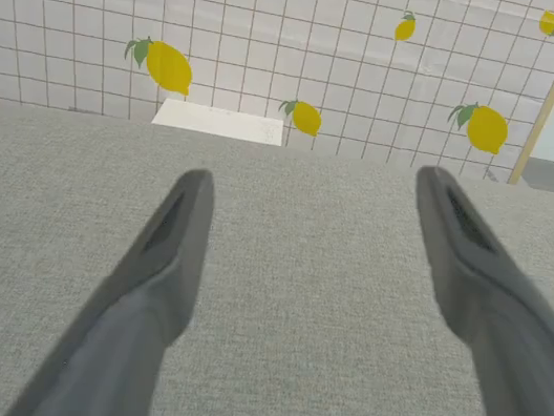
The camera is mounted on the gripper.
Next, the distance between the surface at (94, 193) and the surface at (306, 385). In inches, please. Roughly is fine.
roughly 7 inches
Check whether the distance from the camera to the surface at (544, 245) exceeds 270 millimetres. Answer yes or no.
yes
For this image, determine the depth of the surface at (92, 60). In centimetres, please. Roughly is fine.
roughly 91 centimetres
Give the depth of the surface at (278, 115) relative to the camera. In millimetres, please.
roughly 953 millimetres
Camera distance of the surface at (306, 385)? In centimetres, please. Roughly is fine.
roughly 24 centimetres
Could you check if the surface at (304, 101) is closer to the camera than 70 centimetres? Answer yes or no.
no
